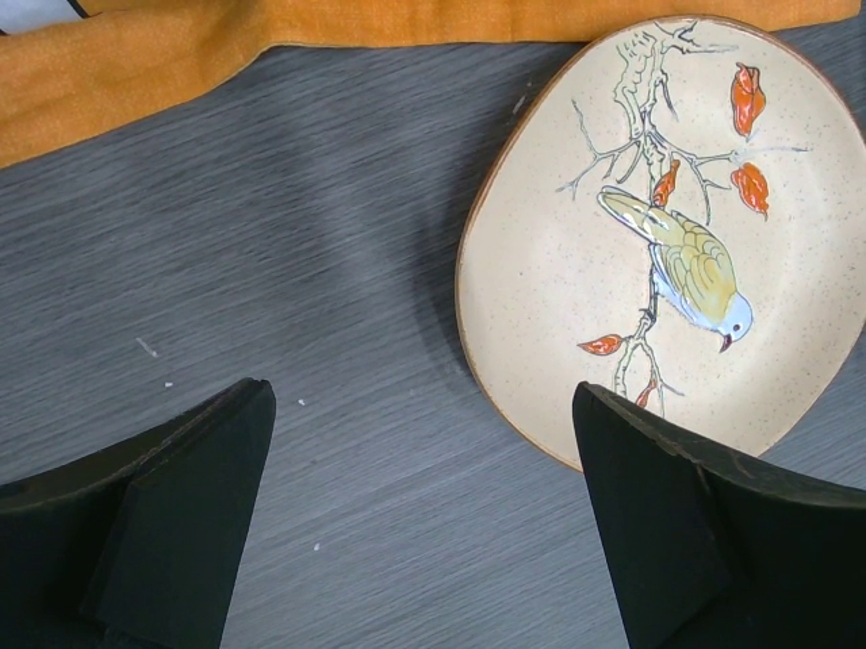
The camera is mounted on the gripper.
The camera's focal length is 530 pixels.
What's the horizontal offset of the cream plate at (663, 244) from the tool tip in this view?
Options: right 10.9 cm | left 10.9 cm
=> right 10.9 cm
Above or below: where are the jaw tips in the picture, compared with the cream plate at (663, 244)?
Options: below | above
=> below
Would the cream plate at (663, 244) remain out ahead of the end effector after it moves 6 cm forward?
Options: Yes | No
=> Yes
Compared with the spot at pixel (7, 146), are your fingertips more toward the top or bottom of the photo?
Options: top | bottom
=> bottom
